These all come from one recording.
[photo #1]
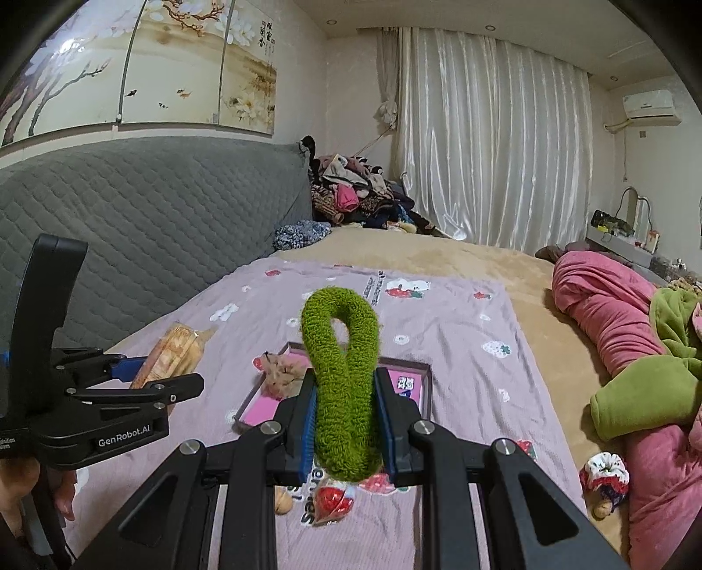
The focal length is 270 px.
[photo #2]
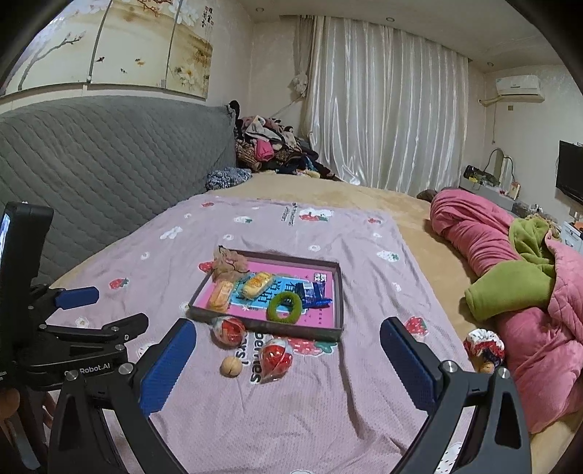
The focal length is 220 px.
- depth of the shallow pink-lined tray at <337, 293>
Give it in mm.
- Maybe 499 mm.
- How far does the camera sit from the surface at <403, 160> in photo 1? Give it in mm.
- 2270 mm.
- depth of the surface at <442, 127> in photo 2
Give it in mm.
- Roughly 2054 mm from the viewpoint.
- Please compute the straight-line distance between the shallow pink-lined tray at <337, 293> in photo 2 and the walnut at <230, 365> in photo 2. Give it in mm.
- It's about 289 mm.
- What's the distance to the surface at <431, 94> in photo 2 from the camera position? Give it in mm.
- Approximately 1856 mm.
